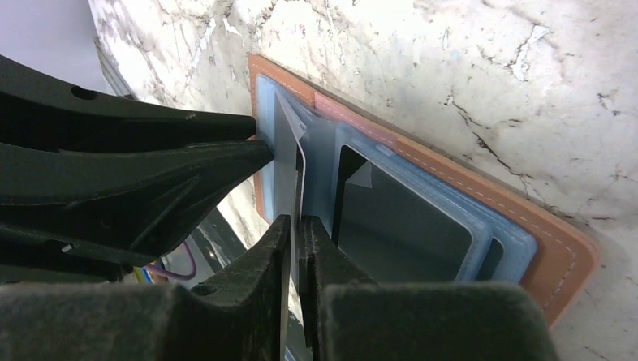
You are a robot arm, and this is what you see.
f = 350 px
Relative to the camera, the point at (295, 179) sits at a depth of 6.2 inches.
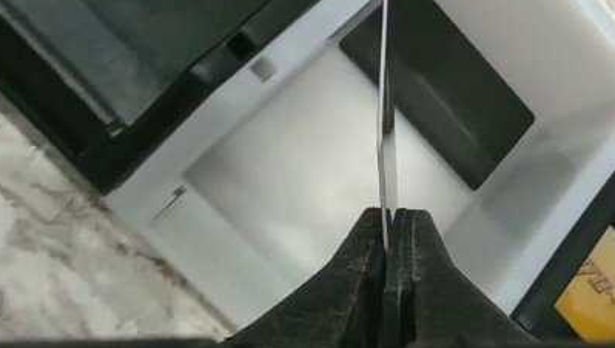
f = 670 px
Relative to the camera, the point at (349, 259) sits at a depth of 4.4 inches.
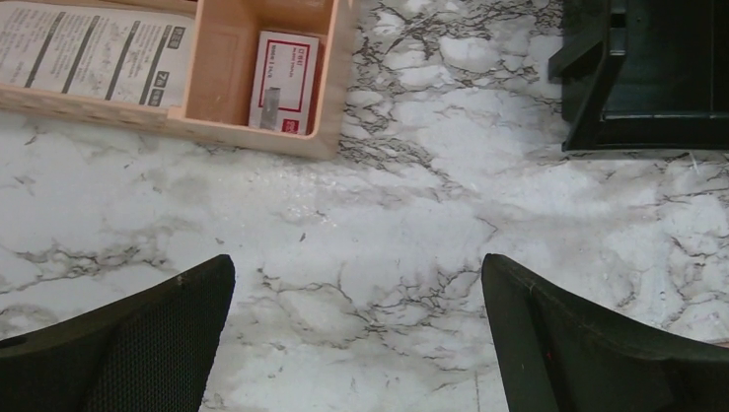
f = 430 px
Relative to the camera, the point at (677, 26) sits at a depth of 10.7 inches.
